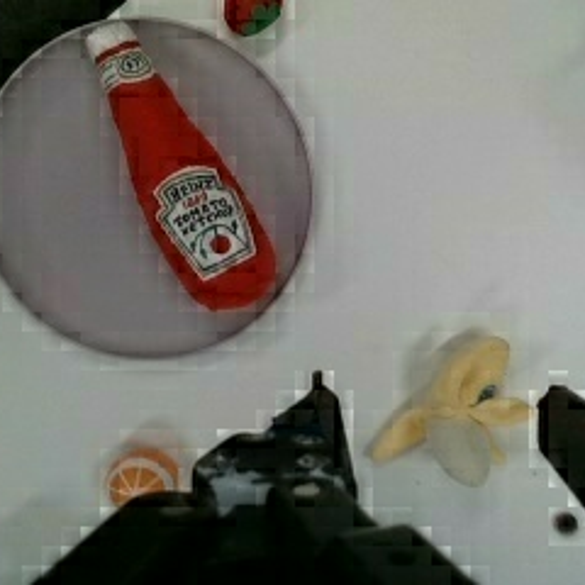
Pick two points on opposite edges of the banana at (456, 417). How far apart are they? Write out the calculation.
Real span ≈ 7.6 cm
Edge pixels: (430, 392), (502, 461)
Span in the image = √((502 − 430)² + (461 − 392)²) = 100 px
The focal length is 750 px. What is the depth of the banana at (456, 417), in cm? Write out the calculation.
Distance from the camera = focal length × real span / span in the image = 750 × 7.6 / 100 = 57.0 cm
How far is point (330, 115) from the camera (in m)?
0.565
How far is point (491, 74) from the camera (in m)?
0.572
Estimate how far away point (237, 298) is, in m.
0.518
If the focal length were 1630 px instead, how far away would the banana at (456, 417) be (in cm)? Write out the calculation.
Distance from the camera = focal length × real span / span in the image = 1630 × 7.6 / 100 = 123.9 cm
